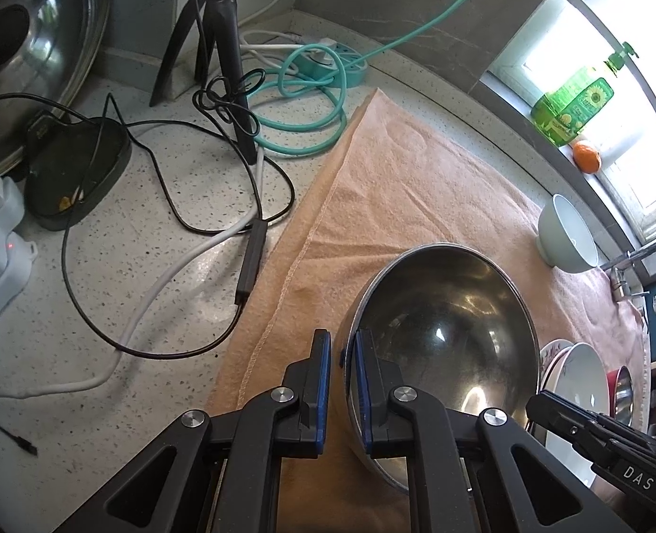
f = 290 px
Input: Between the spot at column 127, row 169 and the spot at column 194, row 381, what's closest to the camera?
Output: spot at column 194, row 381
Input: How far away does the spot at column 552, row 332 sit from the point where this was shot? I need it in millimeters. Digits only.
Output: 260
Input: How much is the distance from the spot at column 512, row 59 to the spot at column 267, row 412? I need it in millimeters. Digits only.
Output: 677
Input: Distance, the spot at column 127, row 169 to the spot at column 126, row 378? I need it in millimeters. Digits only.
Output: 189
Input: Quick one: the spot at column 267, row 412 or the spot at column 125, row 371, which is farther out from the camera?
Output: spot at column 125, row 371
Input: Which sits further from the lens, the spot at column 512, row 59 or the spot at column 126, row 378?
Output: spot at column 512, row 59
